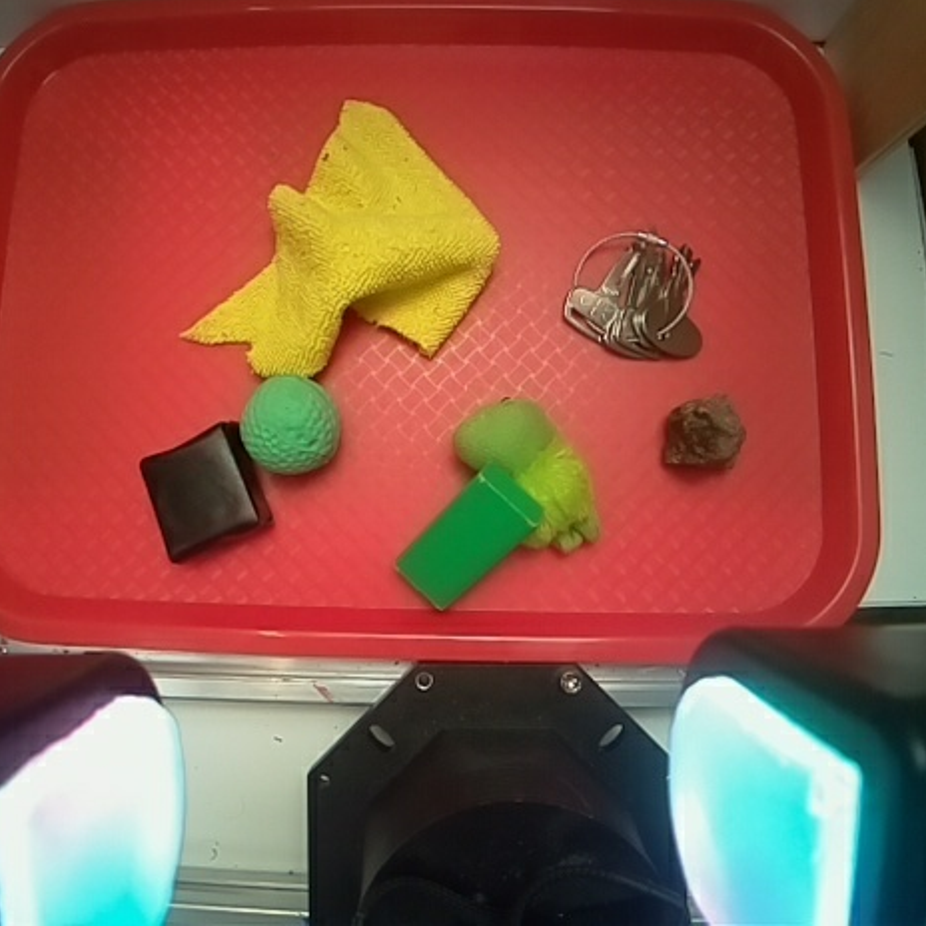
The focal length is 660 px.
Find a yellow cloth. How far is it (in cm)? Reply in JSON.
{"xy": [382, 238], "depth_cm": 27.0}
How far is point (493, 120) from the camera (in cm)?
30.5
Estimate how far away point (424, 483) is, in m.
0.29
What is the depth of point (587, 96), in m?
0.30
